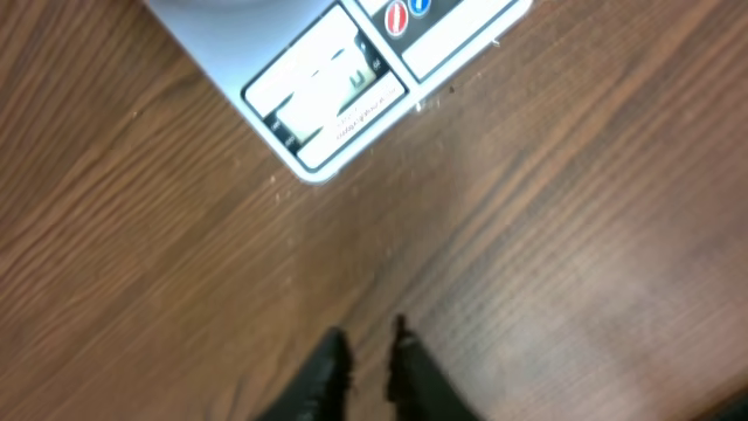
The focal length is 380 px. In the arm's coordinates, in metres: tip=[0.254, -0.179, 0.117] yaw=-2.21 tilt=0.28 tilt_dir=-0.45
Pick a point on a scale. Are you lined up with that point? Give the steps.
Scale: at (323, 66)
Going straight down, the gripper lands at: (385, 229)
Error right in the image ≈ -0.031 m
Error up in the image ≈ 0.088 m
Image right, in the arm's axes = (cos(yaw), sin(yaw)) = (cos(-2.21), sin(-2.21)) = (-0.597, -0.803)
Image up, in the arm's axes = (-sin(yaw), cos(yaw)) = (0.803, -0.597)
Move = error right * image right + error up * image up = -0.031 * (-0.597, -0.803) + 0.088 * (0.803, -0.597) = (0.089, -0.028) m
New position = tip + move = (0.254, -0.179) + (0.089, -0.028) = (0.343, -0.207) m
Length of the move = sqrt(0.089^2 + (-0.028)^2) = 0.093 m
Lined up (within 0.02 m)? 0.093 >= 0.02, so no
